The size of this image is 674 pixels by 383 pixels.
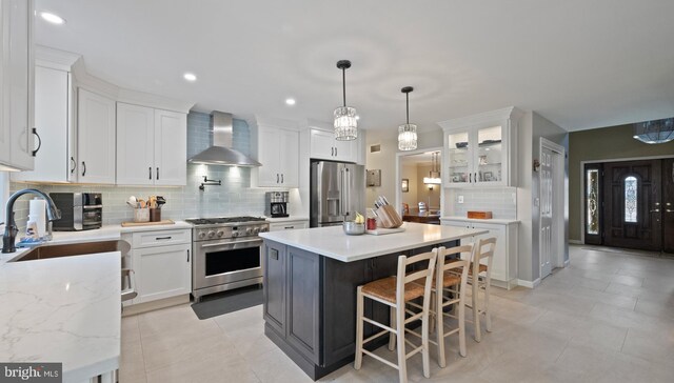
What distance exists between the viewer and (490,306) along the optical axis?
3371 mm

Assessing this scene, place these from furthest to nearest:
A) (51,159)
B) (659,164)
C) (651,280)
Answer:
1. (659,164)
2. (651,280)
3. (51,159)

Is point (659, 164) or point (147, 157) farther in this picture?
point (659, 164)

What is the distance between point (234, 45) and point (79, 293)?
1947mm

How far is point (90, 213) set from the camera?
9.74 ft

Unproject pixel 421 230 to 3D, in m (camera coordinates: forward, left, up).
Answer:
(2.87, -0.83, -0.39)

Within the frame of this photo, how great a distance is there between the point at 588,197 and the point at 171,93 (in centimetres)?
891

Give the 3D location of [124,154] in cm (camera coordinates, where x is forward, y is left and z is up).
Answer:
(329, 239, 42)

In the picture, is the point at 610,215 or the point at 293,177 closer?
the point at 293,177

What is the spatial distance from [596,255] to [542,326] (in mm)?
4604

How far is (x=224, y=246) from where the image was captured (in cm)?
361

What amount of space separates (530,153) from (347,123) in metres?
3.00

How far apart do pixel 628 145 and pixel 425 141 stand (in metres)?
4.83

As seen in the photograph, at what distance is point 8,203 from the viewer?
70.6 inches

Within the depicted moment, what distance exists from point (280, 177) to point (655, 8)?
400 cm

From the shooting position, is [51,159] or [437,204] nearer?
[51,159]

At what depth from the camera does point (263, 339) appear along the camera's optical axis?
261 centimetres

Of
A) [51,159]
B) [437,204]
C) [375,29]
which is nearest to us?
[375,29]

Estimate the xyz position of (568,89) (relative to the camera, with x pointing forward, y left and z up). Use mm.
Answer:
(3250, -2567, 1129)

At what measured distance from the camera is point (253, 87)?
317 centimetres

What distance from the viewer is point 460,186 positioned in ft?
14.9

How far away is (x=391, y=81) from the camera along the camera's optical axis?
2.99 metres

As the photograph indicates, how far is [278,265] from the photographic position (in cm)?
246
